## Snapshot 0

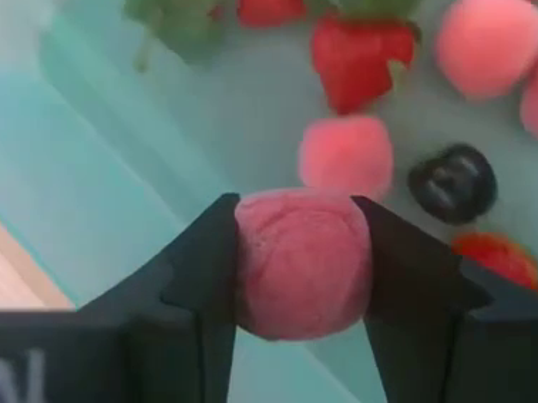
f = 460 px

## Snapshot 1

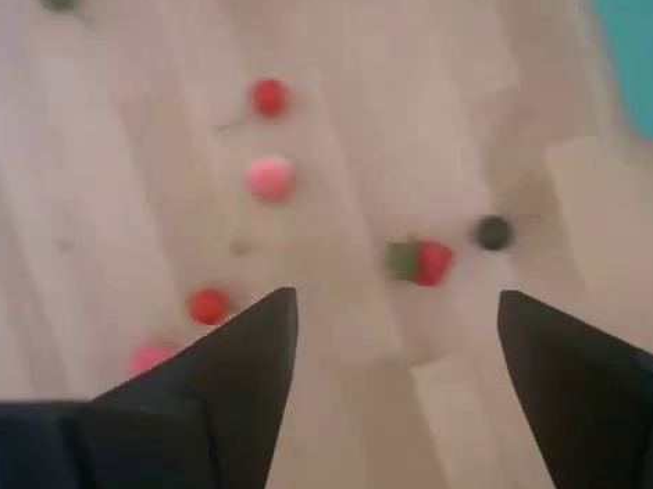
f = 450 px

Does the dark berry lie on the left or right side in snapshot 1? Right.
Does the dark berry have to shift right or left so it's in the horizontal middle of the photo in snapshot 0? Left.
